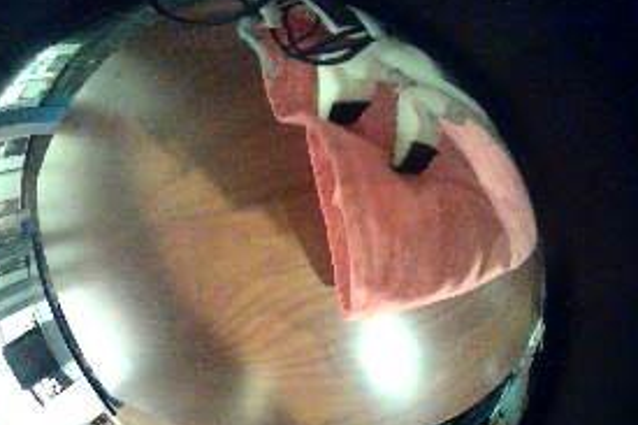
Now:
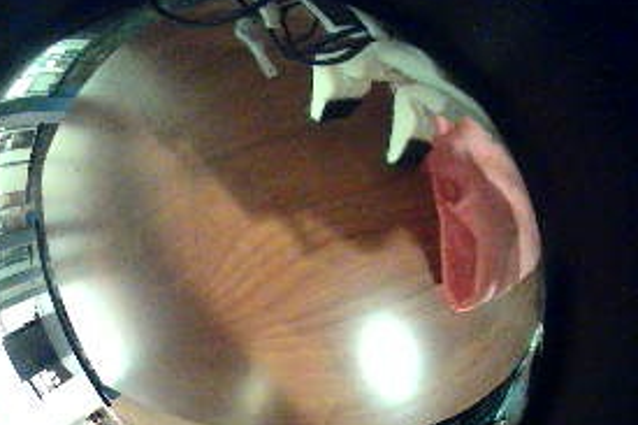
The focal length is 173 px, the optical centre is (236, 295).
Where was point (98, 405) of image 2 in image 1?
[101, 411]
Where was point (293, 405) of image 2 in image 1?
[292, 411]
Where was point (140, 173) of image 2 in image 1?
[137, 182]
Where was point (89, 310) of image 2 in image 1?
[89, 316]
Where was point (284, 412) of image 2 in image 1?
[283, 417]
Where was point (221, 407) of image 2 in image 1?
[222, 413]
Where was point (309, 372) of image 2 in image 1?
[308, 380]
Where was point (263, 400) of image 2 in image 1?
[263, 407]
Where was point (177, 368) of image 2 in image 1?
[178, 375]
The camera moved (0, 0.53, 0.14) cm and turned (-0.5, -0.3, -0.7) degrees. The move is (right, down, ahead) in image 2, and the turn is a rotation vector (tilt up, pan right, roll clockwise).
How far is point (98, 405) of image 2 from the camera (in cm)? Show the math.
Same point in image 1: (101, 411)
Lens distortion: too large to triangulate
Depth: about 455.7 cm
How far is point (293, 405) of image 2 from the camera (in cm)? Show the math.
Same point in image 1: (292, 411)
Lens distortion: too large to triangulate
Depth: about 10.9 cm
